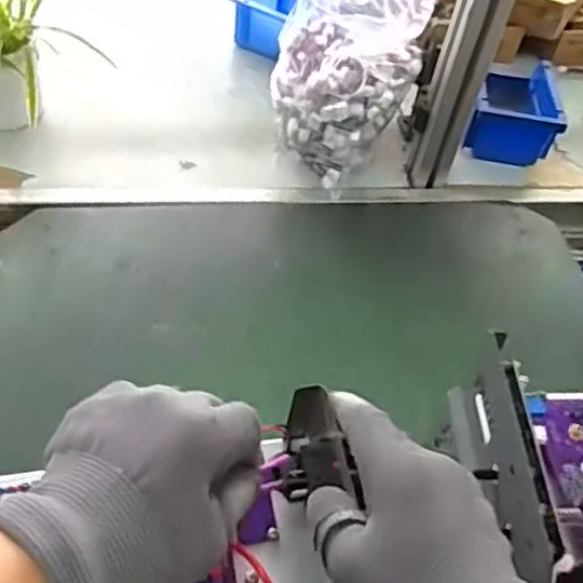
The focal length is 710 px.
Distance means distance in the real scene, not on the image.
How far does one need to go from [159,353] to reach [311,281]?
0.169 metres

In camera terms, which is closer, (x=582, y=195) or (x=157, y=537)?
(x=157, y=537)

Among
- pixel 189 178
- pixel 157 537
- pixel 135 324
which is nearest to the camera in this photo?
pixel 157 537

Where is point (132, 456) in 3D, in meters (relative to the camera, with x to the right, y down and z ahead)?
(-0.066, 0.068, 0.299)

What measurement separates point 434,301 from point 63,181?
410mm

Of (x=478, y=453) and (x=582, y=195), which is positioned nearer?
(x=478, y=453)

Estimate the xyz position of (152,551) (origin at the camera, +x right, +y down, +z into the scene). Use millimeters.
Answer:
(-56, 103, 290)

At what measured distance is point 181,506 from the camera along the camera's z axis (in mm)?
302

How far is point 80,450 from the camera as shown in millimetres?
308

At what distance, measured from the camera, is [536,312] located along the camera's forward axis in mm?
698

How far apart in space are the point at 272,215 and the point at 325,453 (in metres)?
0.414

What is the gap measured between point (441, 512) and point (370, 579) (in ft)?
0.133

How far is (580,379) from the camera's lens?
631 millimetres

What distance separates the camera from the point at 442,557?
300 millimetres

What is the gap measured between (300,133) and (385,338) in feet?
0.820

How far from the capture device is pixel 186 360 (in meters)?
0.625

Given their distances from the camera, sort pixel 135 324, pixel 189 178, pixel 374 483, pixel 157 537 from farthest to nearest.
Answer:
pixel 189 178 → pixel 135 324 → pixel 374 483 → pixel 157 537

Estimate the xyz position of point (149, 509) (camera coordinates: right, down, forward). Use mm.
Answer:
(-58, 87, 292)

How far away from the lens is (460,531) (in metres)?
0.311

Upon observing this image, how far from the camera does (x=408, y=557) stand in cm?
30.4

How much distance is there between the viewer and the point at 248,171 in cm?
83.1

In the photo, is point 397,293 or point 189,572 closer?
point 189,572

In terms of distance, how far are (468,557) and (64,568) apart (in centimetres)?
16.1
